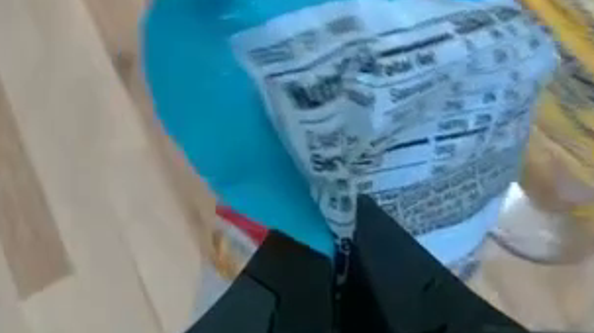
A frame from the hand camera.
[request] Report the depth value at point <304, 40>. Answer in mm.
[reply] 86 mm
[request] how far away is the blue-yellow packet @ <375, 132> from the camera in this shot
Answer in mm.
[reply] 91 mm
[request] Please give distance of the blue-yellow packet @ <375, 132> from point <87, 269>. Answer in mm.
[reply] 392 mm
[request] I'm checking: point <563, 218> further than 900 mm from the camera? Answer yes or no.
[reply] No
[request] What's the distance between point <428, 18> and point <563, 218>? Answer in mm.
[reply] 334 mm
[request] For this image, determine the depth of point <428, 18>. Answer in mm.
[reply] 95 mm
